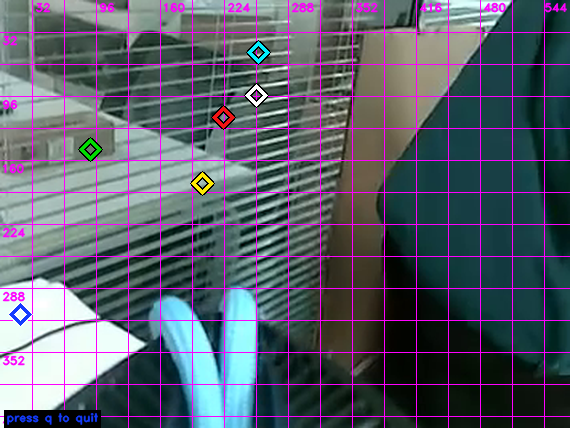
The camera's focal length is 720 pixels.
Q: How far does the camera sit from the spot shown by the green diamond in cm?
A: 88.6
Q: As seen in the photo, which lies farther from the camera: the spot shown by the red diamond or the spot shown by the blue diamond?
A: spot shown by the red diamond
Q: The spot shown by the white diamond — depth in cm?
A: 109.4
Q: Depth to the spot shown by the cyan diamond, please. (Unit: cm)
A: 106.4
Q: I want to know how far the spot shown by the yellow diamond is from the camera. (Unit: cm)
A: 106.9
